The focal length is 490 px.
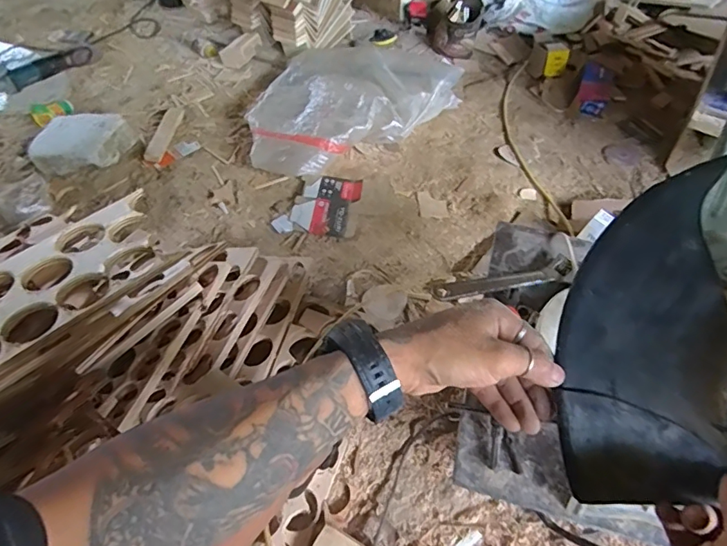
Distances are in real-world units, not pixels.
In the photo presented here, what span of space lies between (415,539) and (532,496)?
13.06 inches

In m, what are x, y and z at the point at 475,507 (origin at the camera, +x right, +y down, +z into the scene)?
(0.184, 0.385, 0.803)

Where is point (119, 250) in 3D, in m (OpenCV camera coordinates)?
(-0.300, -0.028, 0.600)

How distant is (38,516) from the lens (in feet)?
0.785

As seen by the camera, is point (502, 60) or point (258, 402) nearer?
point (258, 402)

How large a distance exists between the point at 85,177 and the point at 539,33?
168.7 centimetres

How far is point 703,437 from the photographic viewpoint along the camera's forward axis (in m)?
0.309

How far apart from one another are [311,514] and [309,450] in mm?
569

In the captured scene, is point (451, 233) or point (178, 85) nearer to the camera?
point (451, 233)

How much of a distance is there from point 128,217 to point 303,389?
1.545ft

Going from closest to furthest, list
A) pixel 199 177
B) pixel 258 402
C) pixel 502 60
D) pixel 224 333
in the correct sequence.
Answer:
1. pixel 258 402
2. pixel 224 333
3. pixel 199 177
4. pixel 502 60

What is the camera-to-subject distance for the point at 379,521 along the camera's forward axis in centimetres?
79.3

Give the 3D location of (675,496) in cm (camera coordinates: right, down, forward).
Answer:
(19.5, 13.9, 30.4)

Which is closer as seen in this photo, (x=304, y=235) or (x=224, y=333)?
(x=224, y=333)

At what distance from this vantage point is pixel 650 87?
167.9 centimetres

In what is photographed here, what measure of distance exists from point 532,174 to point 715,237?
1046 mm

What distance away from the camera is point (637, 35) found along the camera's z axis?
6.685 feet

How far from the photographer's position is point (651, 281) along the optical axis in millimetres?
331

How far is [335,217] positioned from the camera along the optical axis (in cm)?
123.7

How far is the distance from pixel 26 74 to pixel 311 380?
1845 millimetres

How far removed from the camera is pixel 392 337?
0.330 metres

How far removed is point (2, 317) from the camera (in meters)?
0.539

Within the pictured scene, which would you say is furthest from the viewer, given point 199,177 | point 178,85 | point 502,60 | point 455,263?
point 502,60
